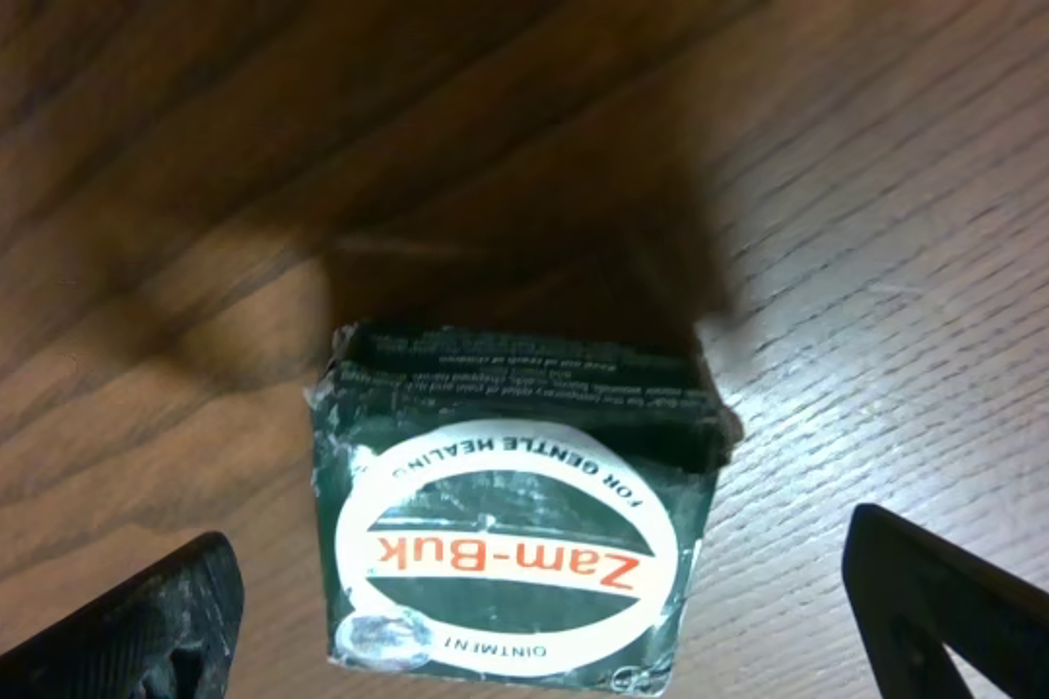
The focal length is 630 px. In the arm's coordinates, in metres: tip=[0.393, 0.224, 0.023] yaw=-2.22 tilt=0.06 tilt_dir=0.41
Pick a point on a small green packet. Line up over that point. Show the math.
Small green packet: at (525, 453)
Going straight down, the gripper lands at: (528, 542)
Error right in the picture: about 0.000 m
Error up in the picture: about 0.017 m
Picture right, in the arm's axes = (cos(yaw), sin(yaw)) = (cos(-2.22), sin(-2.22)) = (-0.605, -0.797)
Picture up, in the arm's axes = (-sin(yaw), cos(yaw)) = (0.797, -0.605)
Move = error right * picture right + error up * picture up = 0.000 * (-0.605, -0.797) + 0.017 * (0.797, -0.605) = (0.014, -0.010) m
Target = tip + move = (0.393, 0.224) + (0.014, -0.010) = (0.407, 0.214) m
Length of the move = sqrt(0.014^2 + (-0.010)^2) = 0.017 m
Already lined up (within 0.02 m)? 0.017 < 0.02, so yes
